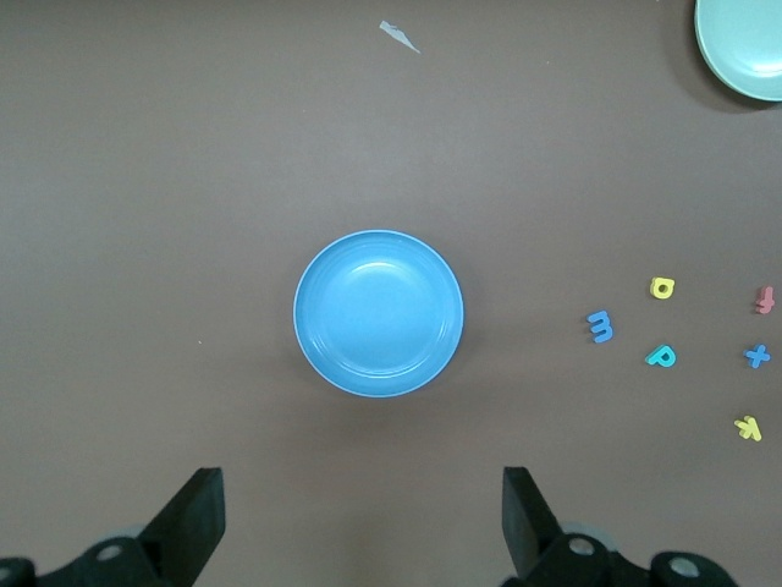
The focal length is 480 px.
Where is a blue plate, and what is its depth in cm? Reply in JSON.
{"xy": [379, 308], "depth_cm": 56.8}
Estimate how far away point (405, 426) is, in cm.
59.2
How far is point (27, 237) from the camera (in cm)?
56.1
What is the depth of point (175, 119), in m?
0.545
